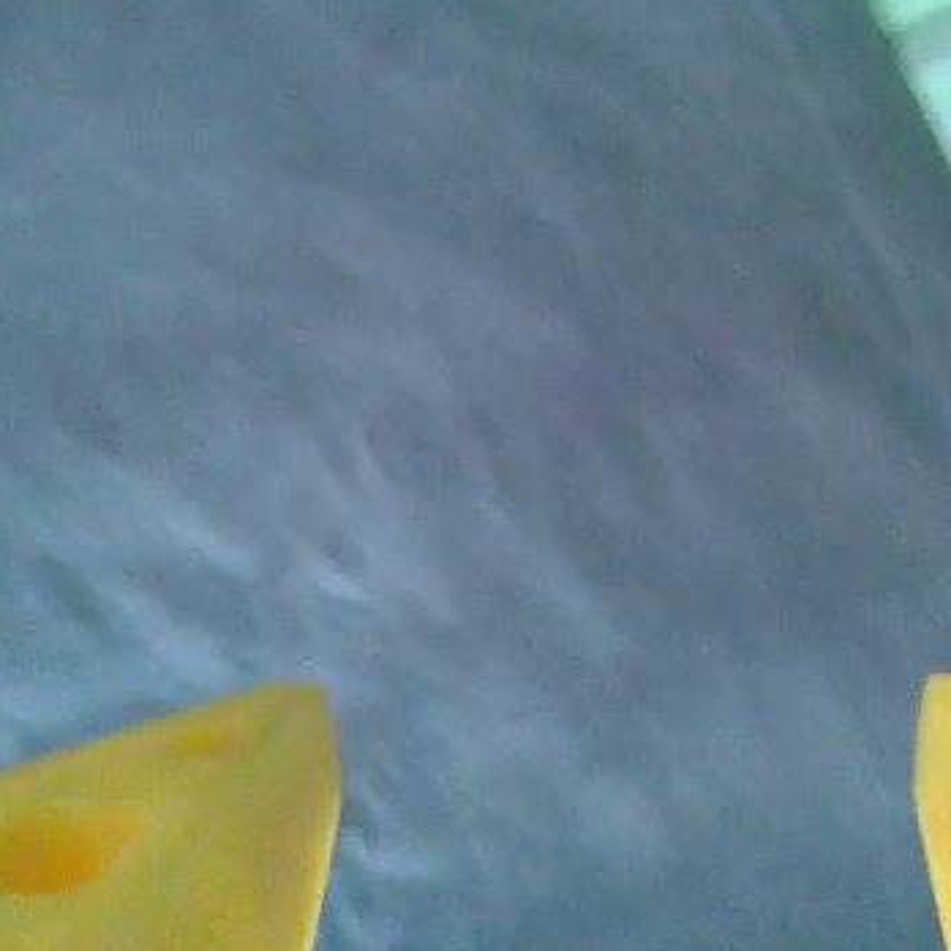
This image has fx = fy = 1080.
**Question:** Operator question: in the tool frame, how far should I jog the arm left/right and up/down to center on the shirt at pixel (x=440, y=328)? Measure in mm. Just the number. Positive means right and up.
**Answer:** [-47, -57]

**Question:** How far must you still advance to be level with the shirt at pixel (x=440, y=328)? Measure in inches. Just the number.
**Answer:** 7.8

